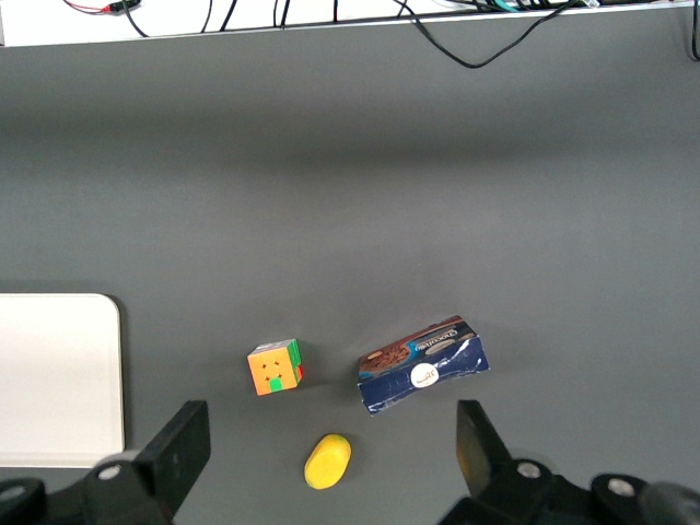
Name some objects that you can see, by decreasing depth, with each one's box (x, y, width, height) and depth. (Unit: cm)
1. colorful puzzle cube: [247, 339, 56, 57]; 55.5 cm
2. blue cookie box: [358, 316, 131, 99]; 50.8 cm

